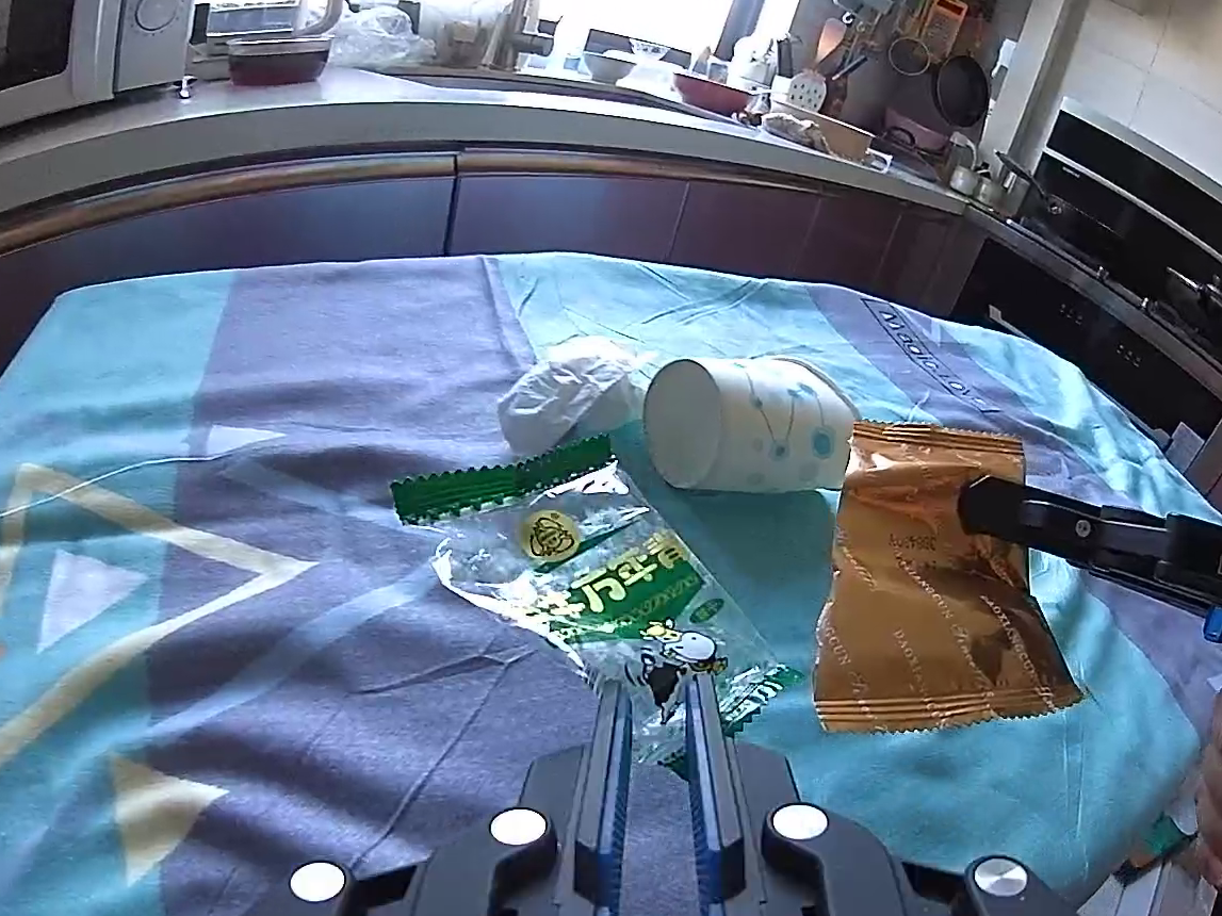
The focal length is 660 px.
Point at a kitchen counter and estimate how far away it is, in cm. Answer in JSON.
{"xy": [437, 129], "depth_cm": 50.7}
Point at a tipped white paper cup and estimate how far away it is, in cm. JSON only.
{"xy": [746, 427], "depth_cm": 24.5}
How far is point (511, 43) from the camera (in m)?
0.89
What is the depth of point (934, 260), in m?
1.46
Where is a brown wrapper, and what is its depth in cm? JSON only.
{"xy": [927, 587], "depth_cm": 18.0}
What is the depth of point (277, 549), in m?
0.19
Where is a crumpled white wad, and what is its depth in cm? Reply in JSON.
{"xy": [565, 390], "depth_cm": 24.3}
